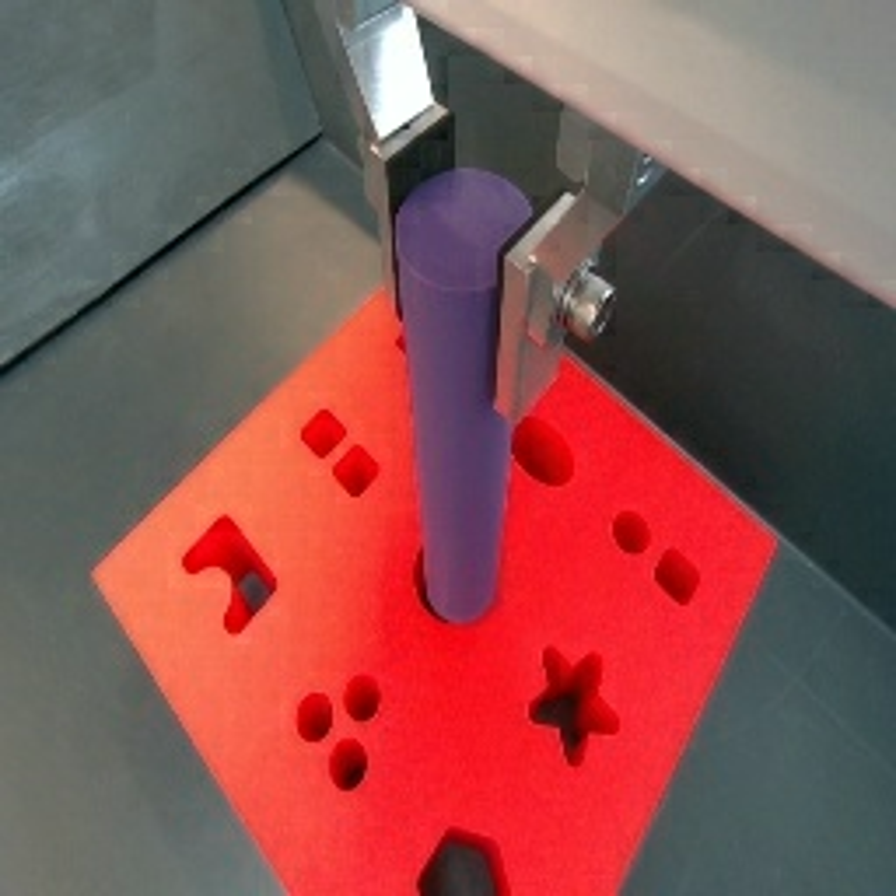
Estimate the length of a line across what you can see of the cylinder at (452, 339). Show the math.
True span ≈ 13.6 cm
Edges: (430, 605), (467, 169)
Span in pixels = √((467 - 430)² + (605 - 169)²) = 438 px
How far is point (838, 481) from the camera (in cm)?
28.3
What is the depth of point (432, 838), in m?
0.206
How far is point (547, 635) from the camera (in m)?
0.240
